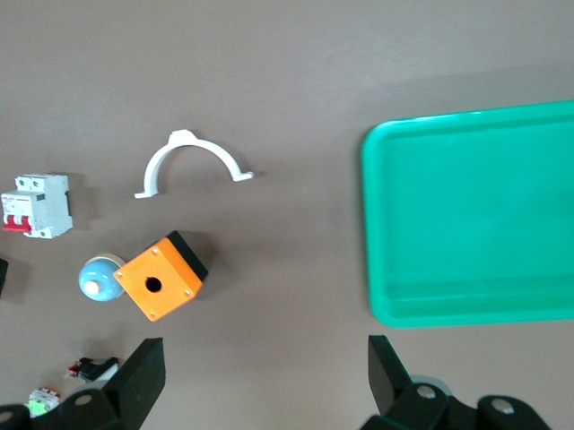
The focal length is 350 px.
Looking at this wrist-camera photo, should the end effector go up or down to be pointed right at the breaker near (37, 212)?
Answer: Shift up, then it points at the breaker near (37, 212).
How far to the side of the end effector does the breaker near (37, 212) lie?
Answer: About 11.4 inches to the left, I think.
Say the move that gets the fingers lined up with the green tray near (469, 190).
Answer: Adjust 9.2 inches to the right and 2.4 inches up.
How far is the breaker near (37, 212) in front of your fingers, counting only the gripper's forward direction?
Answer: 10.1 inches from the fingertips.
